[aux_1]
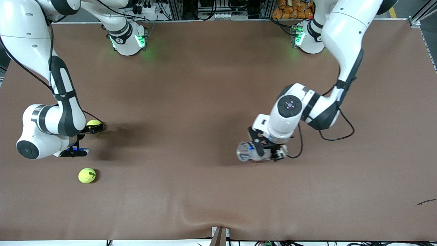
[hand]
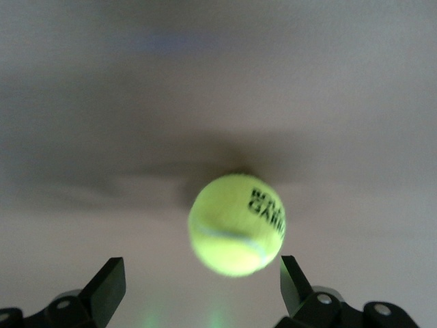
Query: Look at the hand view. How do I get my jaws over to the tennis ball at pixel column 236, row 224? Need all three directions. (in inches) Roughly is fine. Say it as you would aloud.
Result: one inch to the right, then one inch up, then zero inches back
